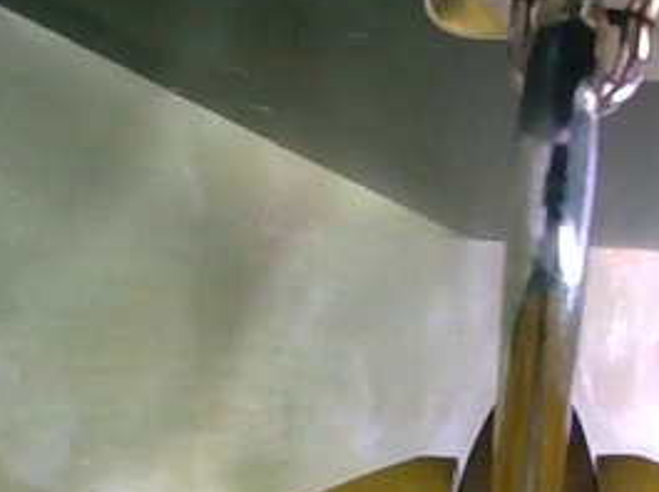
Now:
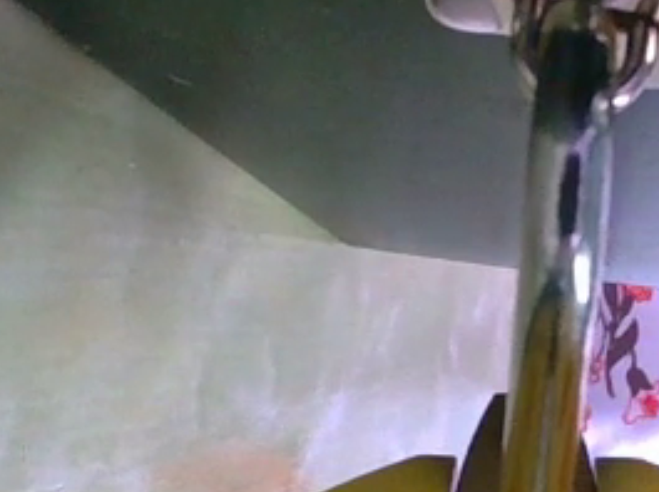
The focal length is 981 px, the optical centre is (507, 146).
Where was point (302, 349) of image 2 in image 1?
[404, 366]
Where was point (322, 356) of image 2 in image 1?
[429, 375]
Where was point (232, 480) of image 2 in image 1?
out of view
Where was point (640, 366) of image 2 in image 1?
out of view
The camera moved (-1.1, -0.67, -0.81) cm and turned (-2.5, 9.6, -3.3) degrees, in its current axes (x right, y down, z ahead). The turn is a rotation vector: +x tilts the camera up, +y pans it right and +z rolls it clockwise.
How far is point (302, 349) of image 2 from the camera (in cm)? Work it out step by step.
Same point in image 1: (404, 366)
Lens distortion: small
Without the rotation = (404, 366) rotated by (2.5, -9.6, 3.3) degrees = (223, 317)
Shift in x = 223 − 302 = -79 px
Pixels from centre = 223 − 507 = -284 px
Depth = (focal length × move right − pixels from centre × move ahead) / shift = (981 × (-1.1) − (-284) × (-0.81)) / (-79) = (-1079.1 − 230.04) / (-79) = -1309.14 / (-79) = 16.6 cm
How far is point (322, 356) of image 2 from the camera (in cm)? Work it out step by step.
Same point in image 1: (429, 375)
Lens distortion: small
Without the rotation = (429, 375) rotated by (2.5, -9.6, 3.3) degrees = (249, 326)
Shift in x = 249 − 322 = -73 px
Pixels from centre = 249 − 507 = -258 px
Depth = (focal length × move right − pixels from centre × move ahead) / shift = (981 × (-1.1) − (-258) × (-0.81)) / (-73) = (-1079.1 − 208.98) / (-73) = -1288.08 / (-73) = 17.6 cm
